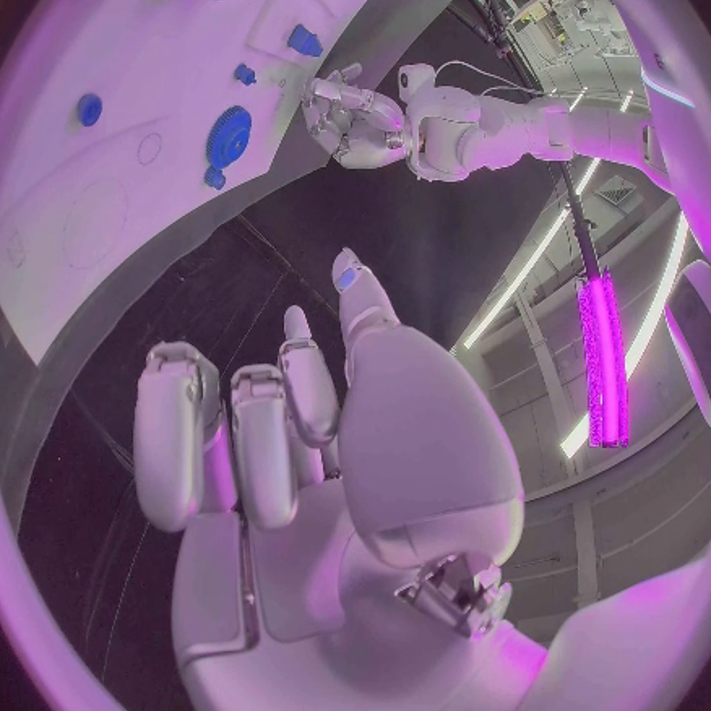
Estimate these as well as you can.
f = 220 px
Question: how far between the disc at (229, 135) and point (258, 127)
(in m)
Answer: approx. 0.08 m

Question: What's the camera-distance offset of point (497, 375) beyond point (536, 486) in m?
Answer: approx. 0.83 m

Question: Tell me if the disc at (229, 135) is farther away than point (236, 305). Answer yes or no.
Answer: no

Question: Depth of point (476, 362) minus depth of point (258, 127) in m?
Answer: approx. 2.45 m

Question: What distance separates point (534, 299) from the camera in m?
Answer: approx. 2.39 m

Question: Has point (552, 304) got more than 0.8 m of space between it and the camera? Answer yes or no.
Answer: yes

Question: Let me check the distance from point (534, 299) to point (536, 486). (in m)
Answer: approx. 1.96 m

